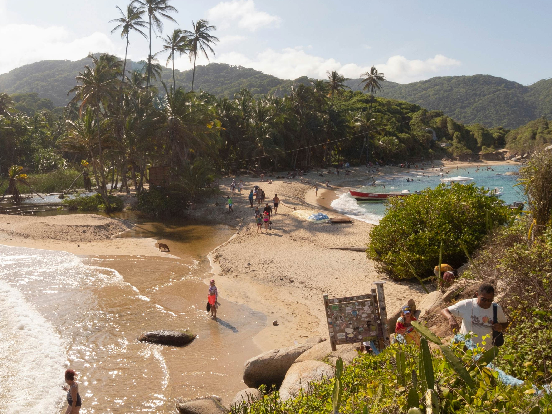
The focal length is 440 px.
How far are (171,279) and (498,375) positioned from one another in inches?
580

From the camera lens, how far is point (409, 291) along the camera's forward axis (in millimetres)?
13850

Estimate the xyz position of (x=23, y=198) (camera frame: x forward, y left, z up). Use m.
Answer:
(37.97, 24.02, 0.82)

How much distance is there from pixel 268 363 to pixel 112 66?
36576 millimetres

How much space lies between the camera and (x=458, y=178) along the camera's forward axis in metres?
65.2

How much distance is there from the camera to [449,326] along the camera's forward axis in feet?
28.4

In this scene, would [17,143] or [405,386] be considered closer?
[405,386]

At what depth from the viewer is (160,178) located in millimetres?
33363

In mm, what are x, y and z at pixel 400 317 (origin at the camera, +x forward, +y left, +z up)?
(8818, -2205, -2031)

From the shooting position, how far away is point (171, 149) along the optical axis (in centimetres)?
3304

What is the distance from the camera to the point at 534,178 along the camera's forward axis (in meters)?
11.2

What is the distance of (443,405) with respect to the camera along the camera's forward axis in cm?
374

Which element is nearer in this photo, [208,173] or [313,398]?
[313,398]

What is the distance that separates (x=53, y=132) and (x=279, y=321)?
6106 centimetres

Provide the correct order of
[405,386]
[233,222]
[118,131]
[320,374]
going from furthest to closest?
[118,131]
[233,222]
[320,374]
[405,386]

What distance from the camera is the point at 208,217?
30933 millimetres

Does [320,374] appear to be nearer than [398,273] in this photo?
Yes

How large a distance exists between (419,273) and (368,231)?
34.0 feet

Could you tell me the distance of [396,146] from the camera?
3062 inches

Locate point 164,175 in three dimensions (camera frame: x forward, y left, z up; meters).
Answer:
(33.42, 8.86, 2.46)

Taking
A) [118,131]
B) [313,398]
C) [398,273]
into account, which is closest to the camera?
[313,398]

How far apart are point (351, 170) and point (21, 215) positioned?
48794 mm

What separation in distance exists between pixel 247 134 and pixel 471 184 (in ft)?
139
